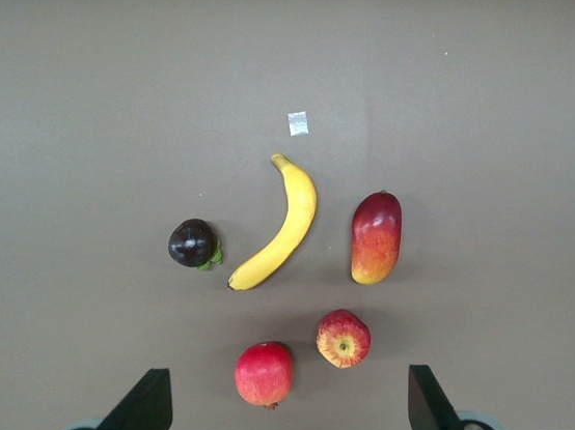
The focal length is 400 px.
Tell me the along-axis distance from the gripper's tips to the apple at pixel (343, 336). roughly 33.1cm
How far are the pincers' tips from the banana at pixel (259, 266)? roughly 36.7cm
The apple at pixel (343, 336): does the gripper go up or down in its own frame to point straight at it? down
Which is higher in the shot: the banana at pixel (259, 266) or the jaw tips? the banana at pixel (259, 266)
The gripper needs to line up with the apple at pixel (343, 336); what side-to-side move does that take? right by 4.1cm
